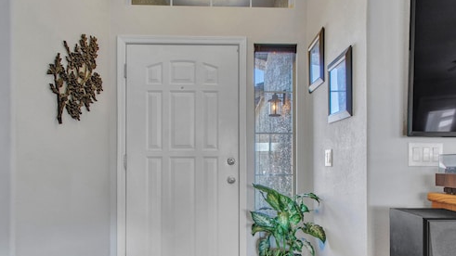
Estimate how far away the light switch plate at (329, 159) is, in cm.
205.7
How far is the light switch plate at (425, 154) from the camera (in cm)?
147.1
